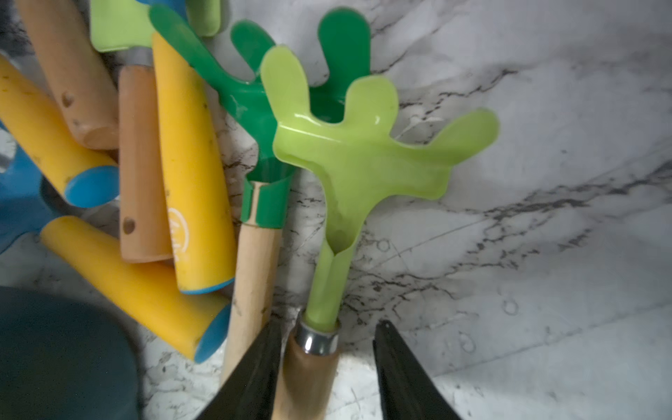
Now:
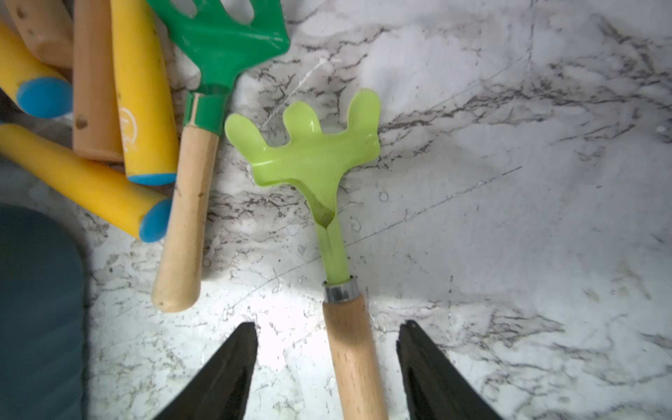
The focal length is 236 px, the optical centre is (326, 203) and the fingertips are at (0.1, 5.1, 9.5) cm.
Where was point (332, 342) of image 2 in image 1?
out of view
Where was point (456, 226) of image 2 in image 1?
[634, 357]
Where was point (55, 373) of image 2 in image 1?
out of view
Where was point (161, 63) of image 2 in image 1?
[212, 142]
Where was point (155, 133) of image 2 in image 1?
[209, 235]
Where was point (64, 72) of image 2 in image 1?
[112, 154]
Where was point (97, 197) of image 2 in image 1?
[148, 312]
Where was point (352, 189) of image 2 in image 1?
[461, 294]
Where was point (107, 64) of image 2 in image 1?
[154, 152]
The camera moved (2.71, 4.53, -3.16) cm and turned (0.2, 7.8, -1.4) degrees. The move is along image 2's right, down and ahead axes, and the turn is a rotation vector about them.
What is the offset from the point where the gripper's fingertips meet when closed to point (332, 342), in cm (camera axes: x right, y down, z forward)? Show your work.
In image 1: out of view, so can't triangulate
Depth by eye ≈ 12.4 cm
Right of the camera ≈ 0.3 cm
Down from the camera ≈ 6.8 cm
From the fingertips = (right, down, depth) − fingertips = (0.3, 6.8, 12.4) − (0.1, 5.1, 9.5) = (0.2, 1.7, 2.9) cm
Between the fingers? no
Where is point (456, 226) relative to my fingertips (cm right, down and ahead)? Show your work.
In image 1: (634, 357)
Lens distortion: small
Without the rotation = (634, 357) rotated by (-0.2, -7.8, 1.4) degrees = (557, 342)
Parallax in y = 342 − 226 = 116 px
Pixels from centre = 342 − 203 = 139 px
Depth = (focal length × move down − pixels from centre × move ahead) / parallax = (236 × 4.53 − 139 × (-3.16)) / 116 = (1069.08 − (-439.24)) / 116 = 1508.32 / 116 = 13.0 cm
Right of the camera = (x − centre x) × depth / focal length = (456 − 326) × 13.0 / 236 = 7.2 cm
Down from the camera = (y − centre y) × depth / focal length = (226 − 203) × 13.0 / 236 = 1.3 cm
From the fingertips = (right, down, depth) − fingertips = (7.2, 1.3, 13.0) − (0.1, 5.1, 9.5) = (7.1, -3.8, 3.5) cm
Between the fingers? no
